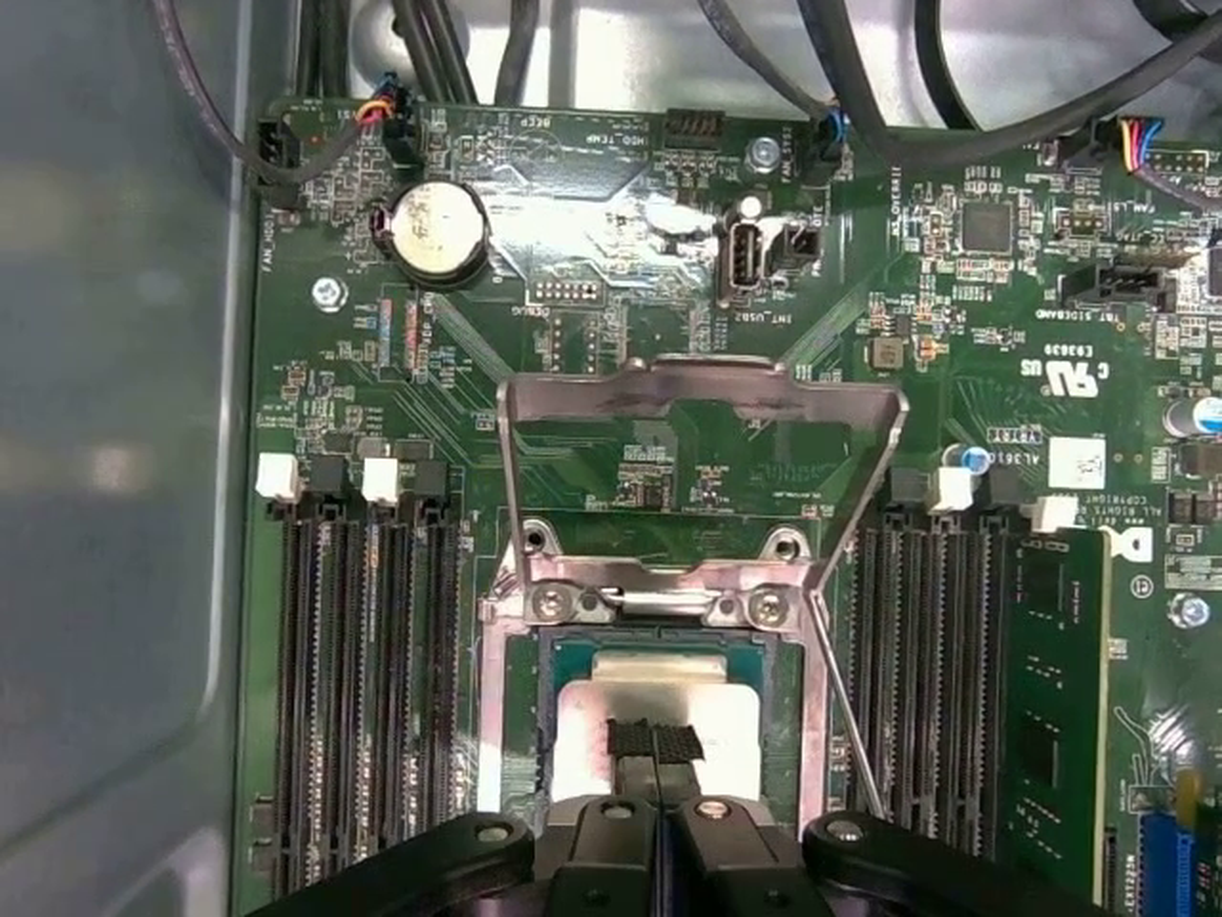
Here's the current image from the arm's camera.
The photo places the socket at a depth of 0.166 metres.
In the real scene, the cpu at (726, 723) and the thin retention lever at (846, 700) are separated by 0.028 metres, point to point.
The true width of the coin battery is 0.025 metres.
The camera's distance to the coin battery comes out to 0.163 metres.
